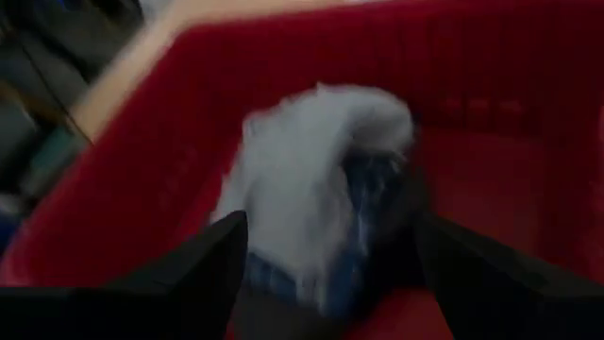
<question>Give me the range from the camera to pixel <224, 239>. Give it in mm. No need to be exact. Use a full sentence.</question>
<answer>Pixel <224, 239> has a depth from the camera of 83 mm.</answer>
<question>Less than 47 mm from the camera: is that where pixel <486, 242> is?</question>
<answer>Nope</answer>
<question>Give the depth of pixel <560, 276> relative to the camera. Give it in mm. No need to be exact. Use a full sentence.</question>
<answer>The range from the camera to pixel <560, 276> is 62 mm.</answer>
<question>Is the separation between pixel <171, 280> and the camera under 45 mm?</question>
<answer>Nope</answer>
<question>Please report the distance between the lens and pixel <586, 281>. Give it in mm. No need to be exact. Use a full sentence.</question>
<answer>Pixel <586, 281> lies at roughly 61 mm from the camera.</answer>
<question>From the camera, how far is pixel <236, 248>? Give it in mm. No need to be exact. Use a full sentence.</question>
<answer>Relative to the camera, pixel <236, 248> sits at a depth of 93 mm.</answer>
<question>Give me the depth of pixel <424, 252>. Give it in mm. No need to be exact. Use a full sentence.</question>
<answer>Along the camera's viewing axis, pixel <424, 252> is 98 mm out.</answer>
